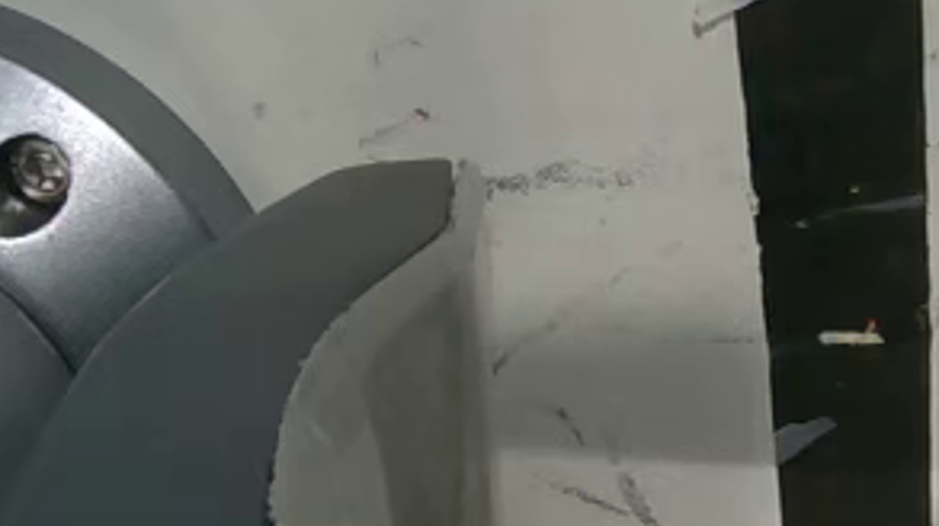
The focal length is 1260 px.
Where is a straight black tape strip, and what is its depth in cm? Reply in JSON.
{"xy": [838, 168], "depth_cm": 14.9}
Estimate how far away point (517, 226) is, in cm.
16.4
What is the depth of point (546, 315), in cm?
17.0
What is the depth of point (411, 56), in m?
0.156
